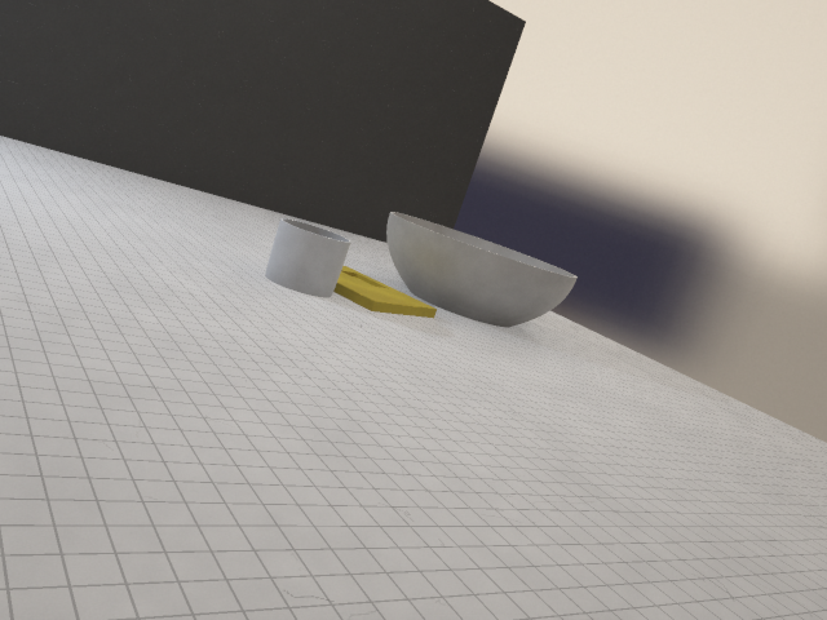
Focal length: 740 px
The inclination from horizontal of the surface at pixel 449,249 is 81°.
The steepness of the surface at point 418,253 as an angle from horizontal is 67°.
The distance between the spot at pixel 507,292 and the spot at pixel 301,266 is 27cm.
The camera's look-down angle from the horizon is 9°.
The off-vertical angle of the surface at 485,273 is 17°.
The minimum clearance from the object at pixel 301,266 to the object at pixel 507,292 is 13cm.
